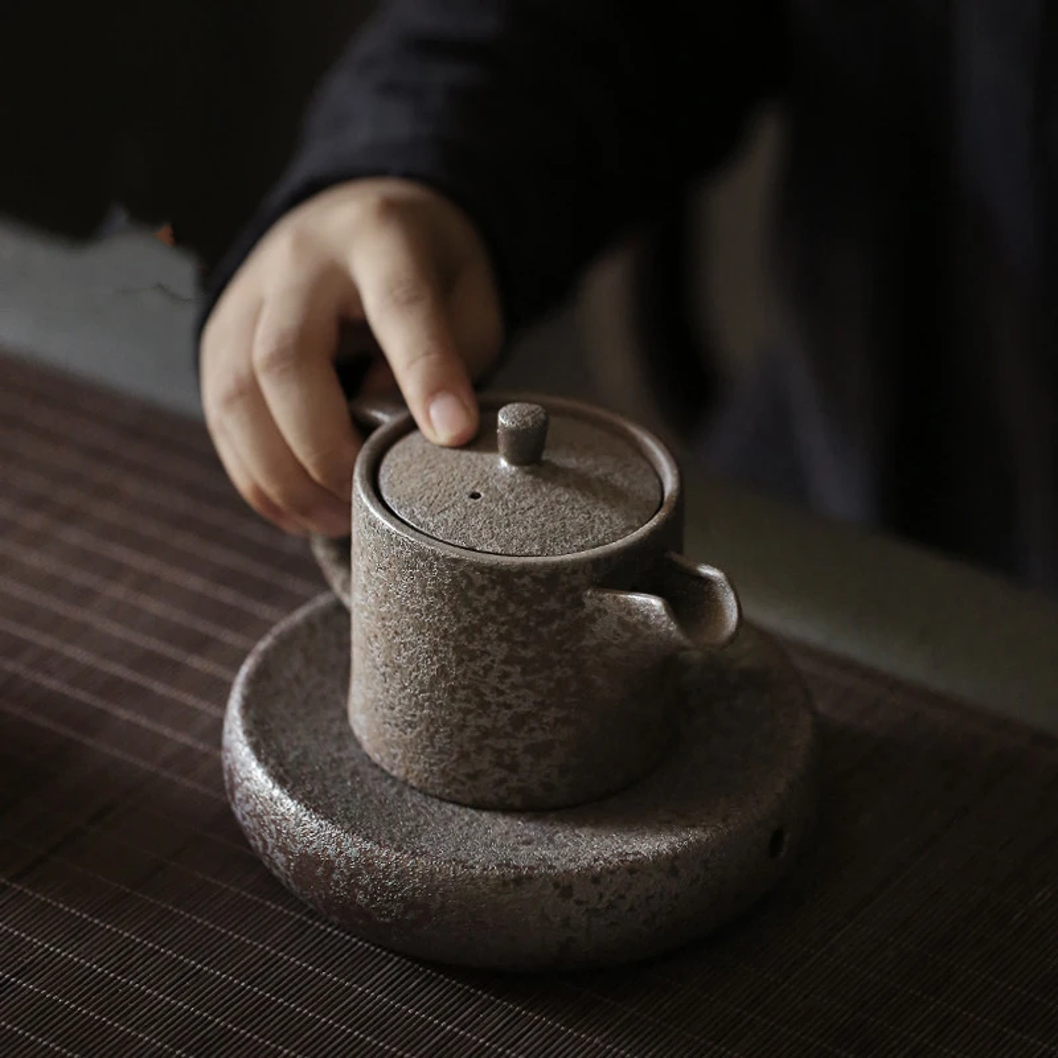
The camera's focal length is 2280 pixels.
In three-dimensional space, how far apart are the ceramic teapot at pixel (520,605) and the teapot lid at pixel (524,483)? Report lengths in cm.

I get 3.1 cm.

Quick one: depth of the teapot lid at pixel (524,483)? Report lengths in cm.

I'd say 51.7 cm.

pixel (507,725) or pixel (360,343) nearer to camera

The closer one is pixel (507,725).

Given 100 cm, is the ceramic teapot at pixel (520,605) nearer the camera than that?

Yes

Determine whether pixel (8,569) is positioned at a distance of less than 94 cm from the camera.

Yes

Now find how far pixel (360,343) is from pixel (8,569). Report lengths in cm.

Around 12.0 cm, point to point.

